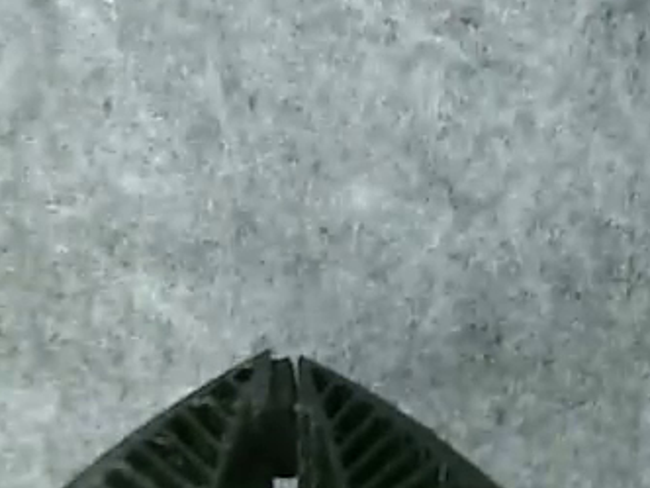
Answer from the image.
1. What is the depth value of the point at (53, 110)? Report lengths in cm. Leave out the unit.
13.9
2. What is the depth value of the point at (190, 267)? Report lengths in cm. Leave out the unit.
13.8
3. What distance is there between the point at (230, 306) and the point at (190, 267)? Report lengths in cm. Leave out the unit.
0.9
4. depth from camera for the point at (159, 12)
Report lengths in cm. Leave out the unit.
14.0
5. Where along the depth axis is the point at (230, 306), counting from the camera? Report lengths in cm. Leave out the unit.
13.8
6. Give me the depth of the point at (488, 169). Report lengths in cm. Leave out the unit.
14.0
